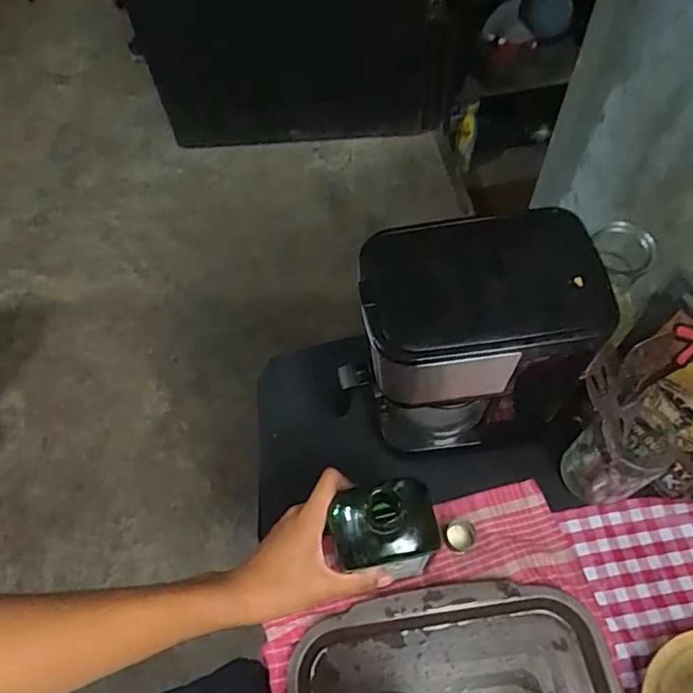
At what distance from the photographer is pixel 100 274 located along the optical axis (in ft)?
5.730

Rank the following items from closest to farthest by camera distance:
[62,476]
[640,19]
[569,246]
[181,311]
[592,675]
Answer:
[569,246]
[592,675]
[640,19]
[62,476]
[181,311]

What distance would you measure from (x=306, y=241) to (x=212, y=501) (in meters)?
1.009

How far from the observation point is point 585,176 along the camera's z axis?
31.89 inches

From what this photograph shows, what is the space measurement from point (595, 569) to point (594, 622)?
57 mm

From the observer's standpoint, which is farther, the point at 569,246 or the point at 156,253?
the point at 156,253

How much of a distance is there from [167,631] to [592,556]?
0.437 meters

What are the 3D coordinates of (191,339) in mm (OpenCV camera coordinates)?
(-461, -20, 1661)

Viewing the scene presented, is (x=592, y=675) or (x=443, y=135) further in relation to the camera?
(x=443, y=135)

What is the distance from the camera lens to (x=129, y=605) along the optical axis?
0.375 m

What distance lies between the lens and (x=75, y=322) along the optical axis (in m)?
1.657

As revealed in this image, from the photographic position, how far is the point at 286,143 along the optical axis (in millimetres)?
2126

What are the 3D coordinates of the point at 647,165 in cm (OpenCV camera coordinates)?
(35.5, -21.4, 66.1)

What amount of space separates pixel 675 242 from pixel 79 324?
1547 mm

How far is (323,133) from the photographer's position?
2.104 metres

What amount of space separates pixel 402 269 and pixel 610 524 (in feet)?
1.232

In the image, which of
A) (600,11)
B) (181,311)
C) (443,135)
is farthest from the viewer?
(443,135)

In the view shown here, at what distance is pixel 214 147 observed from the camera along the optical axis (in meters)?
2.139

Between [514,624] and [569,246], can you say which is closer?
[569,246]

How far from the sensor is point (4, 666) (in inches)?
12.48

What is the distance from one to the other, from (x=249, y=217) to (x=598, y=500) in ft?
5.042

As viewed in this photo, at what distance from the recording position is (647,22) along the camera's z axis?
62.0 centimetres

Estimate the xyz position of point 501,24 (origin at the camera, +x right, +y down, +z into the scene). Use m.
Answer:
(0.648, -1.351, 2.347)
